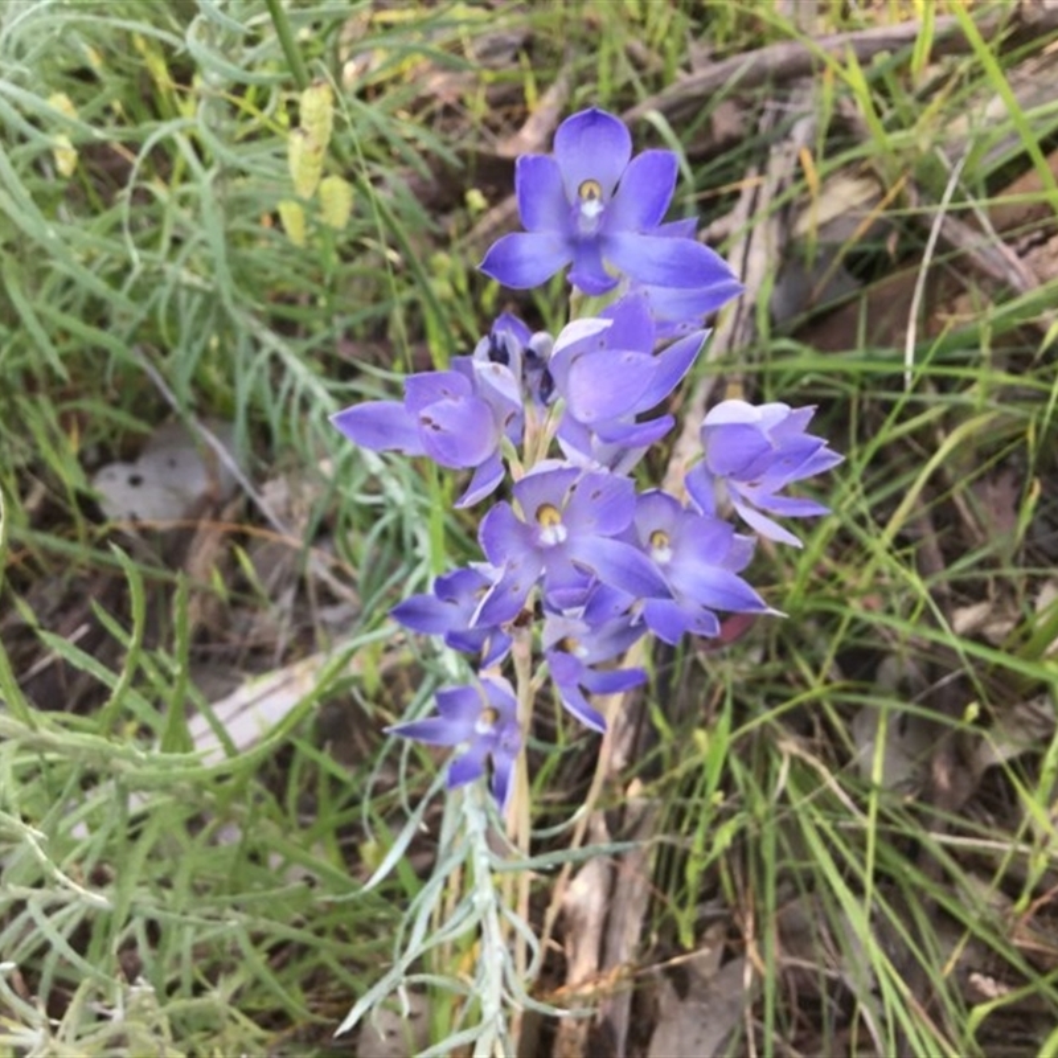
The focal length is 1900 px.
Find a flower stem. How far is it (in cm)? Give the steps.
Pixel: (520, 803)
Opposite edges: (516, 1037), (524, 628)
Span in pixels = sqrt((524 - 516)^2 + (1037 - 628)^2) = 409 px
Physical span ≈ 7.8 cm
Distance = focal length * physical span / span in pixels = 1900 * 7.8 / 409 = 36.2 cm
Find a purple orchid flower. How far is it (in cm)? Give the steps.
Pixel: (597, 216)
Opposite edges: (517, 195), (726, 266)
Span in pixels = sqrt((726 - 517)^2 + (266 - 195)^2) = 221 px
Physical span ≈ 3.3 cm
Distance = focal length * physical span / span in pixels = 1900 * 3.3 / 221 = 28.4 cm
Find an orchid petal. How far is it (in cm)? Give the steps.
Pixel: (664, 259)
Opposite edges: (602, 246), (730, 273)
Span in pixels = sqrt((730 - 602)^2 + (273 - 246)^2) = 131 px
Physical span ≈ 2.0 cm
Distance = focal length * physical span / span in pixels = 1900 * 2.0 / 131 = 29.0 cm
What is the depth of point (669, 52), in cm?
47.2
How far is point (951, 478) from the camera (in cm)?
42.1
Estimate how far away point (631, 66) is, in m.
0.481
